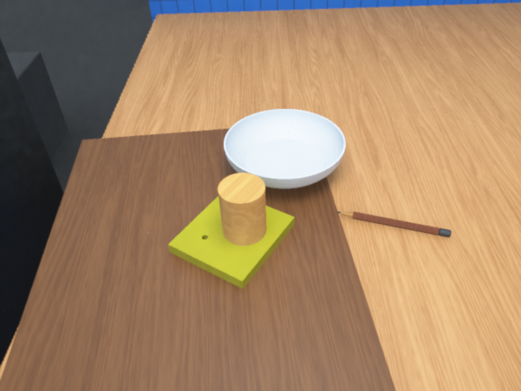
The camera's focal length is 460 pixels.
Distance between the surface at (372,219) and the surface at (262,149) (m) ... 0.160 metres
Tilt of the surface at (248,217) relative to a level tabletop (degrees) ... 90 degrees
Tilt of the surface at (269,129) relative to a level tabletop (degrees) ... 45 degrees
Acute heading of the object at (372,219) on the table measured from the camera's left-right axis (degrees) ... 18 degrees
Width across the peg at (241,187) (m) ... 0.042 metres
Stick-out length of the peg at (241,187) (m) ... 0.053 metres
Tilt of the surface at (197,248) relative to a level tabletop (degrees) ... 0 degrees
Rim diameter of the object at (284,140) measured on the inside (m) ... 0.129 metres
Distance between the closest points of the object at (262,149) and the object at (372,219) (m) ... 0.037 metres
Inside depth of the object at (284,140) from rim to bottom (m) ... 0.028 metres
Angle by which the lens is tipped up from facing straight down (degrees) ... 49 degrees
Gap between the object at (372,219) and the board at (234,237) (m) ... 0.045 metres
